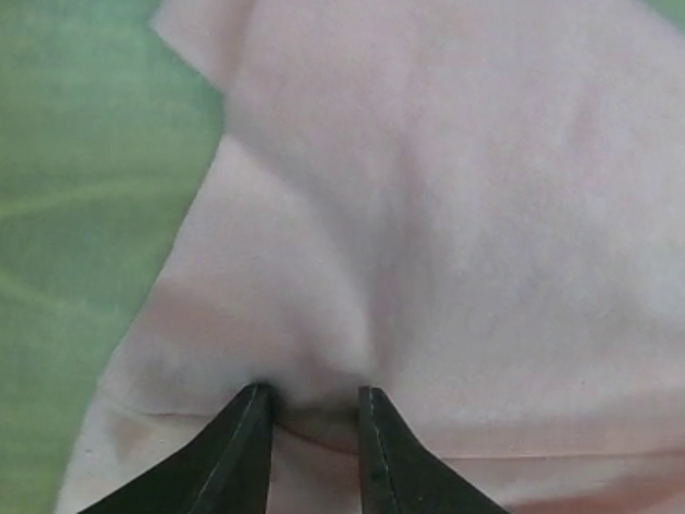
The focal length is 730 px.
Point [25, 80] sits 13 cm from the camera.
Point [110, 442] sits 15 cm from the camera.
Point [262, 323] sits 15 cm from the camera.
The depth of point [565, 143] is 14 cm.
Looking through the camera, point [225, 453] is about 10 cm away.
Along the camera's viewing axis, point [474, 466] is 16 cm out.
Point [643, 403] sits 15 cm from the camera.
